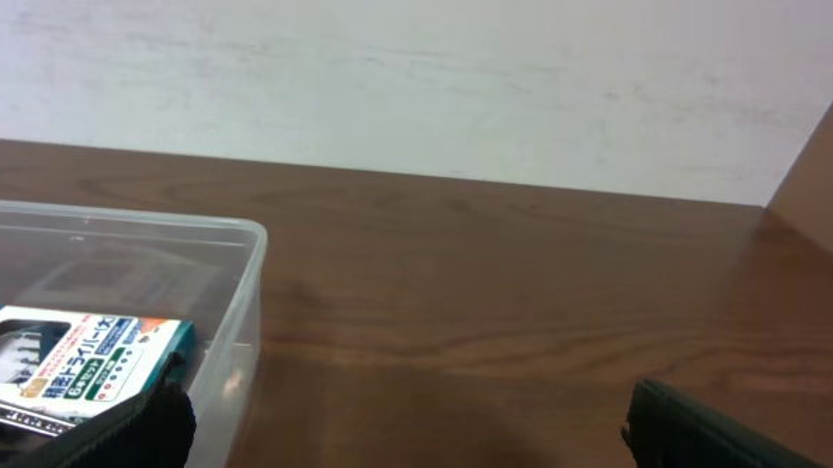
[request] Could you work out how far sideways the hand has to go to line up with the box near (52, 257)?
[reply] 0.232 m left
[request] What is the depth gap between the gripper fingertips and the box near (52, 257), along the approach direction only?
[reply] 0.193 m
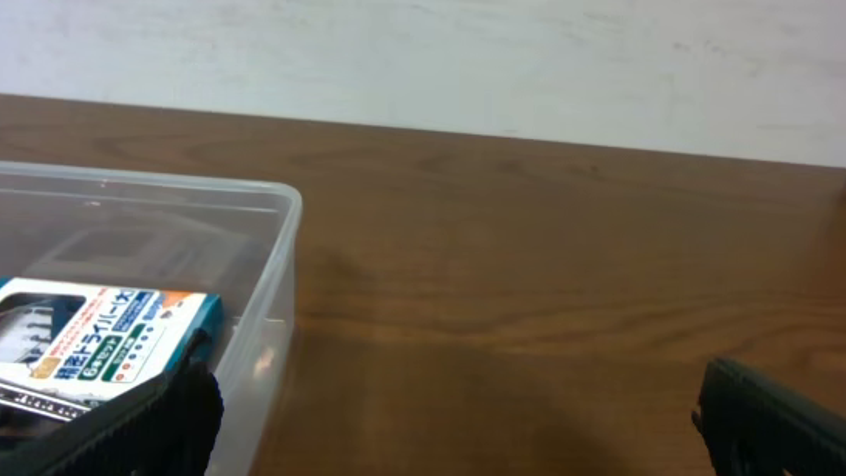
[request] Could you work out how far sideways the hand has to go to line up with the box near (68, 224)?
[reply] 0.230 m left
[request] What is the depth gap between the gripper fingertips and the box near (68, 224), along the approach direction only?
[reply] 0.193 m
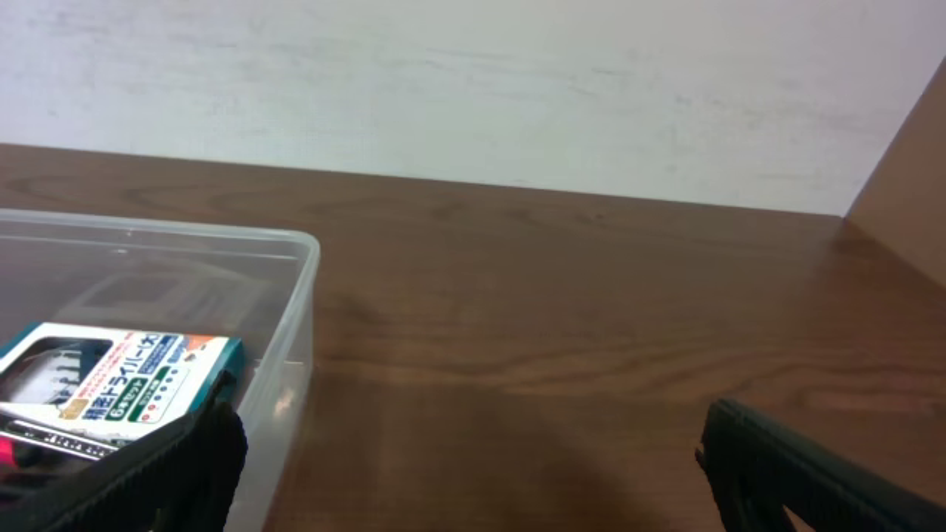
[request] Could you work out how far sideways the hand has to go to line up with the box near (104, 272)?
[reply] 0.227 m left
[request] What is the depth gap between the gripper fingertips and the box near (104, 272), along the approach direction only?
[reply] 0.192 m
